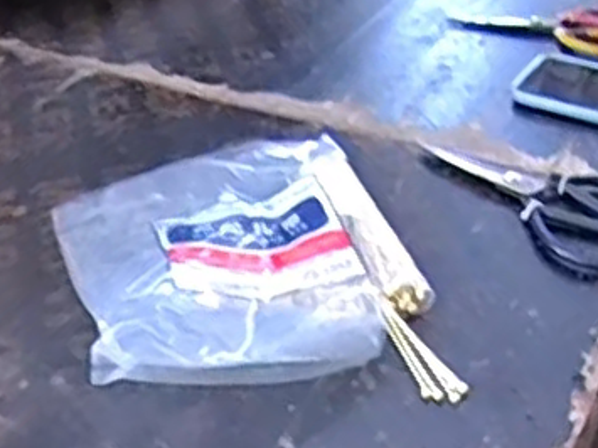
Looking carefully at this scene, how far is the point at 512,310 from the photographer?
1.924 feet

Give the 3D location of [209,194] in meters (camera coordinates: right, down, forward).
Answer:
(-0.061, -0.021, 0.696)

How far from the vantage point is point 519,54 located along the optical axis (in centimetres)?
83.2

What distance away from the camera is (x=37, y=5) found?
97.8 cm

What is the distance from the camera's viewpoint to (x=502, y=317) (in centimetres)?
58.1

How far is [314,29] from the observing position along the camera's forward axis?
3.029ft

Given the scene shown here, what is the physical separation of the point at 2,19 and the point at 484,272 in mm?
565

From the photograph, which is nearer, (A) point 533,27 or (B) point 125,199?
(B) point 125,199

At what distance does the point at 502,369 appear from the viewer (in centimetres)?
55.2

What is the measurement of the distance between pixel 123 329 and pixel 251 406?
8.5cm

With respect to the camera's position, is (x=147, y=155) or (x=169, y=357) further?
(x=147, y=155)

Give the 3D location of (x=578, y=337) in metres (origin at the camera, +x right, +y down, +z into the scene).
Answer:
(0.166, 0.068, 0.568)

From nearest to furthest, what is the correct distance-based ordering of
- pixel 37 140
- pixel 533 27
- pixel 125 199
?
1. pixel 125 199
2. pixel 37 140
3. pixel 533 27

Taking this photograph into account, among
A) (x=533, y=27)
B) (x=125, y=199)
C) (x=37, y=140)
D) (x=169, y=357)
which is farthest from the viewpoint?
(x=533, y=27)

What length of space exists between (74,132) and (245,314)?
29.8 centimetres

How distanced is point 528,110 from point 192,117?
0.892ft

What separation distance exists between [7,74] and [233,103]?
0.208m

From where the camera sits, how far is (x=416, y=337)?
57.6 cm

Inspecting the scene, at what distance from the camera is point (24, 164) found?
771 millimetres

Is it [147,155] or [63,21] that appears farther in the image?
[63,21]

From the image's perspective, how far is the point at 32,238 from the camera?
702 millimetres

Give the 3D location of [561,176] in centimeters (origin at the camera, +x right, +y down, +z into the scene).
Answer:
(18.7, -3.3, 67.4)

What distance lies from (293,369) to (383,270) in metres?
0.102
